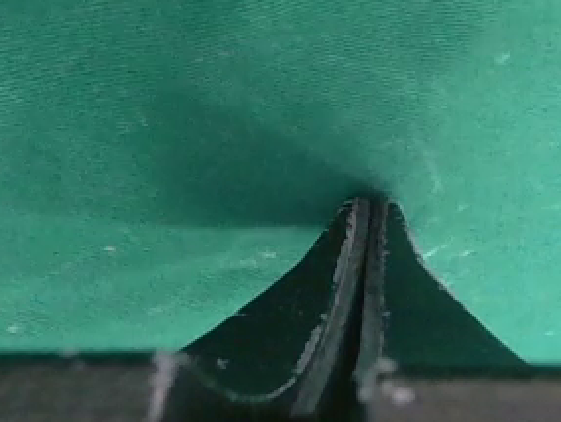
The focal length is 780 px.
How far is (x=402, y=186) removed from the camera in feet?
0.47

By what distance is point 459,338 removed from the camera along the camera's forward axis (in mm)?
83

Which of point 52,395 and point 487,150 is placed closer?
point 52,395

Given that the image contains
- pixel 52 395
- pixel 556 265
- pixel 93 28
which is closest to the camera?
pixel 52 395

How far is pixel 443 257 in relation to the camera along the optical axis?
16.4 cm

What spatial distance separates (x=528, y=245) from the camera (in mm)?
167

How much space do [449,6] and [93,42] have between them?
5.2 cm

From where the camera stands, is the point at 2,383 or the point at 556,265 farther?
the point at 556,265

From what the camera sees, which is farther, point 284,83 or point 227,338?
point 284,83

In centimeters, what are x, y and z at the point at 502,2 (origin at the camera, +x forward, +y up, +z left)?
(11.5, 3.2, -3.4)

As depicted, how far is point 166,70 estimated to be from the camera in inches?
4.51

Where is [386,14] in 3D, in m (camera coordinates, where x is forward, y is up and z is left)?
(0.113, 0.029, -0.016)

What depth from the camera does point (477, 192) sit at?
15.0 cm

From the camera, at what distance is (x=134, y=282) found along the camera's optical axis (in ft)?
0.50

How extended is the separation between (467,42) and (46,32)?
0.204 feet

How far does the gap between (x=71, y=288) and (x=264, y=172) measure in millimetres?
43

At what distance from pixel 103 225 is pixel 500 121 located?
2.82 inches

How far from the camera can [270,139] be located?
12.9 centimetres

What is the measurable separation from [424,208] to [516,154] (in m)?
0.02

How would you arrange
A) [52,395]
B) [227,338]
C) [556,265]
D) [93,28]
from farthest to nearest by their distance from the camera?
[556,265]
[93,28]
[227,338]
[52,395]

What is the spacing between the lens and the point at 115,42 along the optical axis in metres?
0.11

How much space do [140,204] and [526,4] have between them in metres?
0.07

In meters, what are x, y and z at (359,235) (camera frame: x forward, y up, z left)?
(0.121, -0.004, -0.012)
